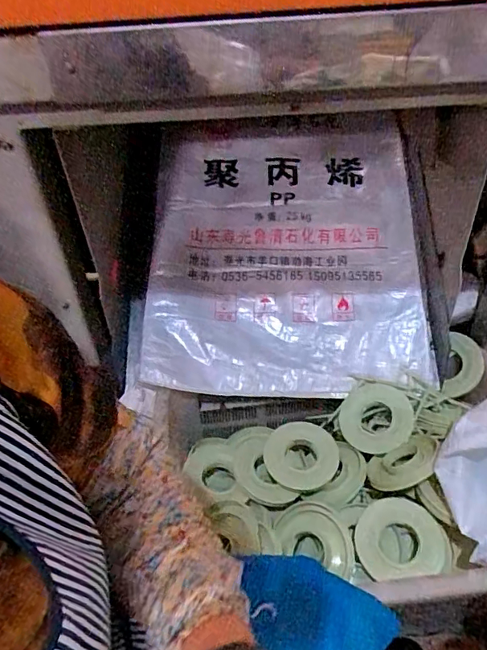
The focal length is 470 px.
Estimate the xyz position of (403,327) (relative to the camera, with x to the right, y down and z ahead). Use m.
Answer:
(0.318, 0.006, 0.937)

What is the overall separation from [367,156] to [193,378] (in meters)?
0.605

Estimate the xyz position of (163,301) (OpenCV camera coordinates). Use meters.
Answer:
(-0.161, -0.048, 0.952)

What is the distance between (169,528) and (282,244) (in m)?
0.756

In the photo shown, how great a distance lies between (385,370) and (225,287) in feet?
1.181

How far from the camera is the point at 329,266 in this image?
0.992 meters

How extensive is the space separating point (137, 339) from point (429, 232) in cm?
64.4

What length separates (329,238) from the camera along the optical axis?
3.304 feet

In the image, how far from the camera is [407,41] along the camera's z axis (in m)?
0.560

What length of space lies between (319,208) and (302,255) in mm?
114

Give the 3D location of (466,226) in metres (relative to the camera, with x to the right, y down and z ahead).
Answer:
(0.440, -0.194, 0.932)

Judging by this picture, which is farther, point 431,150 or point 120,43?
point 431,150

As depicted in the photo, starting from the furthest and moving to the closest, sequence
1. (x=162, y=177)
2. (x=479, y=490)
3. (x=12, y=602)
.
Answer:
(x=162, y=177), (x=479, y=490), (x=12, y=602)

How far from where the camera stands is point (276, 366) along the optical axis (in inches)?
36.33

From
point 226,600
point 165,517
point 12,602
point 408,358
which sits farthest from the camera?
point 408,358

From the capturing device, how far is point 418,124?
92.8 cm

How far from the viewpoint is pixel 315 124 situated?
107.8 cm

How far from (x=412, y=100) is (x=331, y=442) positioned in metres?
0.568

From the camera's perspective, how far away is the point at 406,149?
97.7cm

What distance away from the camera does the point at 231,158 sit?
1057mm

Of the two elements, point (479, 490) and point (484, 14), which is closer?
point (484, 14)

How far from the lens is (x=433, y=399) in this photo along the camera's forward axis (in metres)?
0.859

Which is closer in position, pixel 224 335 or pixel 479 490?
pixel 479 490
